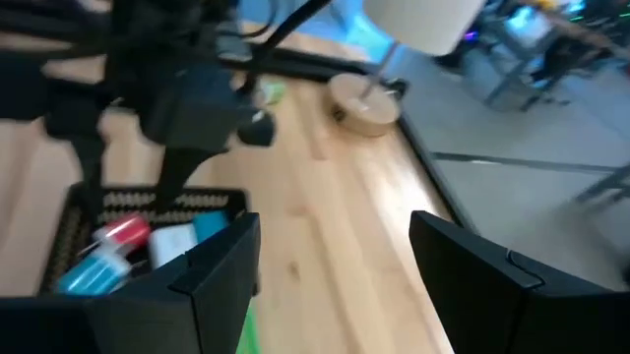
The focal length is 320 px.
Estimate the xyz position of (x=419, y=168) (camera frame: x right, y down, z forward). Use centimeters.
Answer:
(18.6, -1.1, 56.1)

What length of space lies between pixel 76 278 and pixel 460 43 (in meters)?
3.593

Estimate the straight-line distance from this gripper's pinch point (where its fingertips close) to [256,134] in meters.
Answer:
0.159

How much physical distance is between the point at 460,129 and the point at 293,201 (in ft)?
8.079

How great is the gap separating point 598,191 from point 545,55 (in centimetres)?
129.7

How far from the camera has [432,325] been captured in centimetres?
37.0

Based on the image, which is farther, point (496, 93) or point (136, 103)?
point (496, 93)

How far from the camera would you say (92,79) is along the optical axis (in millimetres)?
427

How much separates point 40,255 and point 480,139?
280.4 cm

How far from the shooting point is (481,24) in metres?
3.072

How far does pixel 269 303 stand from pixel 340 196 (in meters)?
0.182

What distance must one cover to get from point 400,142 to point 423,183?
95 mm

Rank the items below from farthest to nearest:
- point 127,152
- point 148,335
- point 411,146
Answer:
point 411,146 > point 127,152 > point 148,335

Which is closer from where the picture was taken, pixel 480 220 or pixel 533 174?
pixel 480 220

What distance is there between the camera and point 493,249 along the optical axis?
0.250 feet

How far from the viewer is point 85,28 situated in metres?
0.447

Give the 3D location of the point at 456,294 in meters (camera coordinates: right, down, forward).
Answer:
(0.036, 0.030, 0.081)

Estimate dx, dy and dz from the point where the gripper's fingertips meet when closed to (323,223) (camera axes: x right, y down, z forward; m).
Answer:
(0.002, 0.044, 0.301)

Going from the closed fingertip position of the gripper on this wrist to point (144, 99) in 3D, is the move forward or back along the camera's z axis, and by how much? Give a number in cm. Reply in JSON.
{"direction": "forward", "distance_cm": 6.0}

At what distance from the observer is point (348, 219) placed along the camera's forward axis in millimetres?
429

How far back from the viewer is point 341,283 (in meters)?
0.364

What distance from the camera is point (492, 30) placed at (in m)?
3.106

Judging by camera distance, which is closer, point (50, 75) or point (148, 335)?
point (148, 335)

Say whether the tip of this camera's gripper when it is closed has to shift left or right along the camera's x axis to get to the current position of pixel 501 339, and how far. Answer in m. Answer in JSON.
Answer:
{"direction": "right", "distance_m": 0.028}

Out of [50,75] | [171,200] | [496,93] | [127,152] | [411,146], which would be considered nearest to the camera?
[50,75]

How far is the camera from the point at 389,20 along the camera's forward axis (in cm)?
43.2

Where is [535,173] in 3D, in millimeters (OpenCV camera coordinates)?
(1751, -9, 2517)
